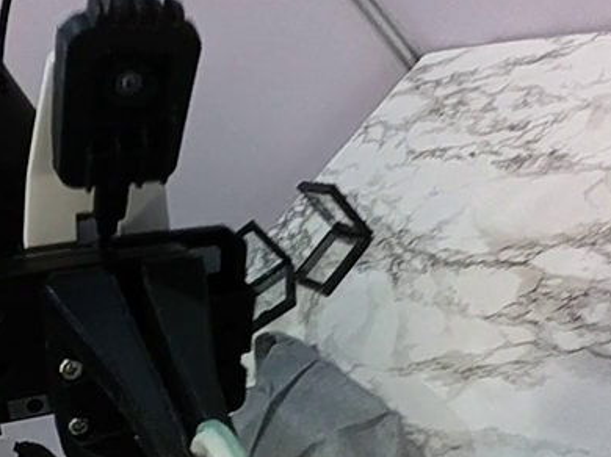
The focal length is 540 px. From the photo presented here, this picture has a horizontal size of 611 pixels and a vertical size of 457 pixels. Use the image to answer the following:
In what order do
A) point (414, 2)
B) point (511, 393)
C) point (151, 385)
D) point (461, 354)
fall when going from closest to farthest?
point (151, 385), point (511, 393), point (461, 354), point (414, 2)

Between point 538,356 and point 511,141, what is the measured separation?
9.70 inches

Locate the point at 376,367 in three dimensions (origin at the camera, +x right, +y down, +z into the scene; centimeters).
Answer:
(5.7, 10.8, 40.8)

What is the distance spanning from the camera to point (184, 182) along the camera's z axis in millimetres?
703

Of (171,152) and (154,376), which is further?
(171,152)

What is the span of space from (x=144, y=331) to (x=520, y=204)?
36.9 cm

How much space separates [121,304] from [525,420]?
25.7 cm

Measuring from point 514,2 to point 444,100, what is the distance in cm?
15.6

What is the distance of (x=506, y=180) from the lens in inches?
18.10

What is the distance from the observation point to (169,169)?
5.87 inches

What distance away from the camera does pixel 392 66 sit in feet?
2.72

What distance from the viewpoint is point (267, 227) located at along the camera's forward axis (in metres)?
0.77

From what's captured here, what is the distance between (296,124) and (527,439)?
0.58 m

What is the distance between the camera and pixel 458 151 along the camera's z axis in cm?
54.6

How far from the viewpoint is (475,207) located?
465 millimetres

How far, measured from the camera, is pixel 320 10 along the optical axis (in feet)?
2.49

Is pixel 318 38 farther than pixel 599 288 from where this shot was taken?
Yes

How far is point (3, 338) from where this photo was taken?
5.48 inches

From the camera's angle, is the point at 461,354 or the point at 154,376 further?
the point at 461,354

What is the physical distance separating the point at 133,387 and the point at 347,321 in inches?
14.73

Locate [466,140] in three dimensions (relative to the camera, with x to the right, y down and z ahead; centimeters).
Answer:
(17.2, -9.6, 55.2)

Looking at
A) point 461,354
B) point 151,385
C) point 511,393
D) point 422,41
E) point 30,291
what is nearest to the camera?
point 151,385

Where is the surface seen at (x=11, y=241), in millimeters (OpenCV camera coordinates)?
(-128, 4, 209)
